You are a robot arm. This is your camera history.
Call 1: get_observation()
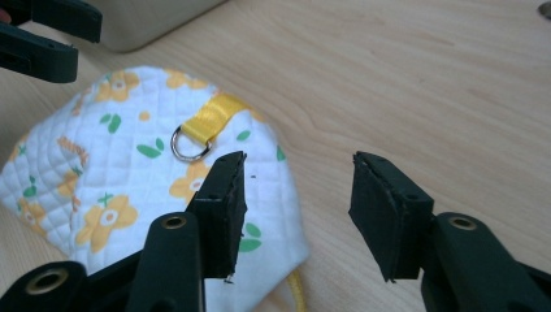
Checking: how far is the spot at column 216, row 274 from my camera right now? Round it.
Estimated at 3 inches.

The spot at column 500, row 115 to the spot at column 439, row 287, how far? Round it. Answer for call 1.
It's about 8 inches.

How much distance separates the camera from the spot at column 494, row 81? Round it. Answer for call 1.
9 inches.

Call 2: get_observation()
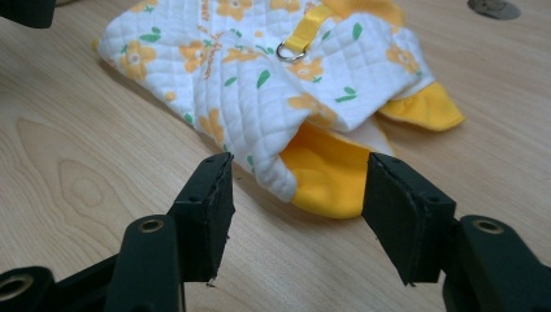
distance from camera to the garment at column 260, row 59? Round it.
That's 6 inches.

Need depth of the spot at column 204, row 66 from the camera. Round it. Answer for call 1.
Estimated at 11 inches.

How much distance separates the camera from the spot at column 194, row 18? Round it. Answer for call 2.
It's 9 inches away.

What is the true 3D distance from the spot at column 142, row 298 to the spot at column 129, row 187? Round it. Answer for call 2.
Roughly 5 inches in a straight line.

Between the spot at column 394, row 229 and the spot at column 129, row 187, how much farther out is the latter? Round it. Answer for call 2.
Looks like 3 inches.

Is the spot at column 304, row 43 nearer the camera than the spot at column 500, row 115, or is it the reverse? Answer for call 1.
Closer: the spot at column 500, row 115

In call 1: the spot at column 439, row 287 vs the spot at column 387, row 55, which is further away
The spot at column 387, row 55.

